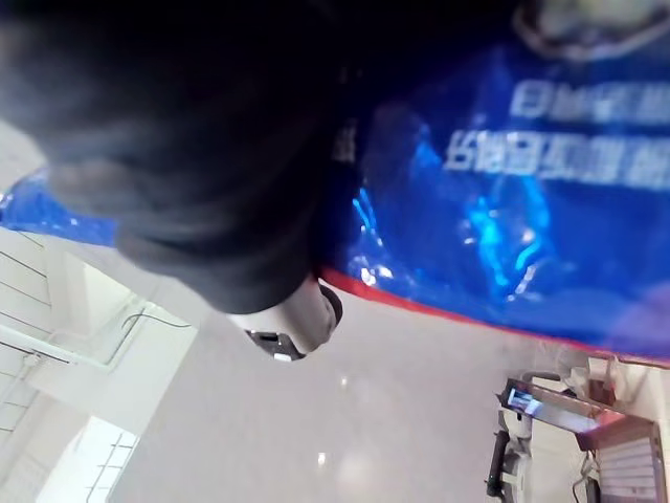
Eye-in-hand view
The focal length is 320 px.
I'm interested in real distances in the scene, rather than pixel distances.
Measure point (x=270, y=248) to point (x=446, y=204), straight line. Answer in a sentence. Taking depth into account, point (x=270, y=248) and point (x=446, y=204) are 4.2 cm apart.
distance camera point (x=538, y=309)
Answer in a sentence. From the viewpoint of this photo, point (x=538, y=309) is 7.0 cm away.
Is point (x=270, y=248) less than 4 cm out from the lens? no
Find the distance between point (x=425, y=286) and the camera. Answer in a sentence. Point (x=425, y=286) has a depth from the camera of 7.9 cm.
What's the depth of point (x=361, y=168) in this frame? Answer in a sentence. The distance from the camera to point (x=361, y=168) is 7.7 cm.
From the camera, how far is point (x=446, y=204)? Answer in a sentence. Point (x=446, y=204) appears at a camera distance of 7.2 cm.
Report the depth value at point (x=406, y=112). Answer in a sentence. In camera coordinates, point (x=406, y=112) has a depth of 7.0 cm.
